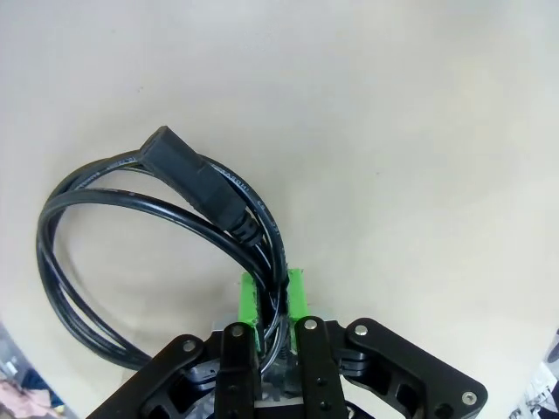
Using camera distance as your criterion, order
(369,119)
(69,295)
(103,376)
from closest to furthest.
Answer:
(369,119) → (69,295) → (103,376)

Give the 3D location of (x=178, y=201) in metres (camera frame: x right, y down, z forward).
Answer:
(-0.057, -0.007, 0.170)

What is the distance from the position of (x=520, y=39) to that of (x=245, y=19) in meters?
0.17

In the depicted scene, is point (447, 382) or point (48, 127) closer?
point (447, 382)

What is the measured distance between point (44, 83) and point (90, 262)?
0.387 feet

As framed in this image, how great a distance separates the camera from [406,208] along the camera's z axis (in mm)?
181

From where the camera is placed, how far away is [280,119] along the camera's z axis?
0.16 metres

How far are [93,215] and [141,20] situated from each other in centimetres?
11.5

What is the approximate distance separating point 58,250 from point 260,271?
145 millimetres

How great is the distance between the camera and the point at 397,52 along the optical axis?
14.4 cm

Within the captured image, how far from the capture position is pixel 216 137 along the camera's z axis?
15.8 cm

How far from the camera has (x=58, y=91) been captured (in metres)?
0.14

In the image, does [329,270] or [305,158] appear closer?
[305,158]

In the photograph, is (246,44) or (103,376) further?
(103,376)

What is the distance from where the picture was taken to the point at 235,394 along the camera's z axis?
0.254ft

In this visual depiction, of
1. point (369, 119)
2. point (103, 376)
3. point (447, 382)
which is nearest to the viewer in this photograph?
point (447, 382)

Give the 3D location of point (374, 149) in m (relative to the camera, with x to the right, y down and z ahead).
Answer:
(0.051, -0.035, 0.166)

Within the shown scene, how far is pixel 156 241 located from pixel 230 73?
105mm

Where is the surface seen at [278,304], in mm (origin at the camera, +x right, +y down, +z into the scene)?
(-1, 45, 154)

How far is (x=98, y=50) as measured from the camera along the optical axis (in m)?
0.13

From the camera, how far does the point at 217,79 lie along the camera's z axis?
146 mm

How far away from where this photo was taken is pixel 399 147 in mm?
166

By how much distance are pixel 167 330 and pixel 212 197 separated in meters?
0.13
